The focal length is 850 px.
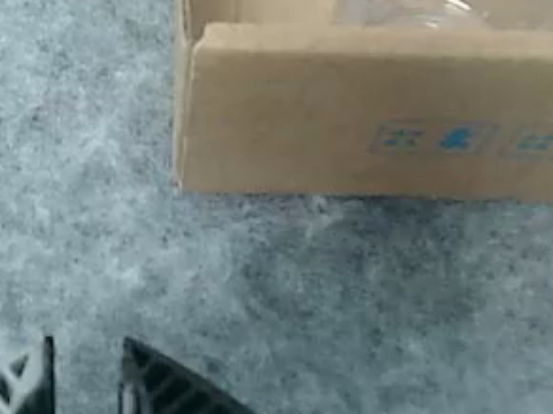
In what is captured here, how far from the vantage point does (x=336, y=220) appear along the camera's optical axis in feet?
0.553

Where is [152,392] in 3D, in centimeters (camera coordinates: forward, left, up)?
(12.1, 1.8, -2.7)

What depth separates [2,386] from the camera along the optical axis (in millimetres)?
115

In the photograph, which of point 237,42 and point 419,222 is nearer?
point 237,42

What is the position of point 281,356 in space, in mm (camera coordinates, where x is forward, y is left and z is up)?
(158, -1, -28)

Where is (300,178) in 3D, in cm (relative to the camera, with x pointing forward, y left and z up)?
(16.2, -0.4, 0.5)

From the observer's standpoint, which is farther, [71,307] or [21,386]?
[71,307]

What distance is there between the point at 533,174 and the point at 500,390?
0.130 feet

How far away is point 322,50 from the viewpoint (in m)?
0.125

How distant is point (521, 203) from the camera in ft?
0.575

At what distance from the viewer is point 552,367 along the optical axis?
163mm

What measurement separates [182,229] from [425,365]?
0.168ft

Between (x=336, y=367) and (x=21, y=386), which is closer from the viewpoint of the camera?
(x=21, y=386)

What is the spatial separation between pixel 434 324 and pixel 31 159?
0.084 metres

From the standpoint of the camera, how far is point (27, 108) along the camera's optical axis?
0.556 feet

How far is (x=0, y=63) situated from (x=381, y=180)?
0.081 m

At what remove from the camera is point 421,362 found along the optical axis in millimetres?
161

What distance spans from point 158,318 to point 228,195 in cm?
2.8

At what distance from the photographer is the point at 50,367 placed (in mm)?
124

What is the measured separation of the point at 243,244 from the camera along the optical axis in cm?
16.5

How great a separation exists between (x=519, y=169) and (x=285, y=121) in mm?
47
